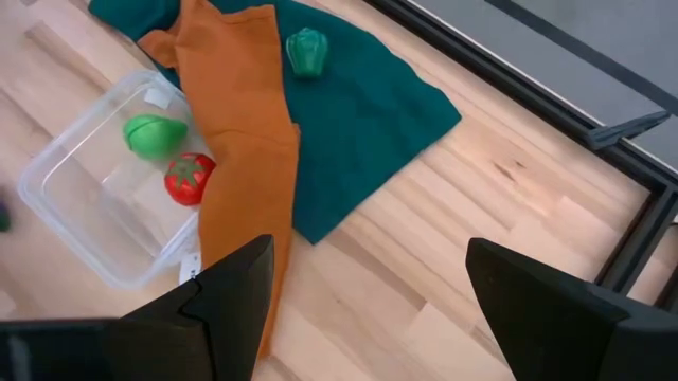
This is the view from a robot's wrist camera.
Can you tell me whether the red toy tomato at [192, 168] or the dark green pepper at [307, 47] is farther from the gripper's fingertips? The dark green pepper.
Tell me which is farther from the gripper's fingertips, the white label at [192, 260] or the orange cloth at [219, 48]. The orange cloth.
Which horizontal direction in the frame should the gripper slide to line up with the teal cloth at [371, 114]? Right.
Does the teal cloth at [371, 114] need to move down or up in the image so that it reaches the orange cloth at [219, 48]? Up.
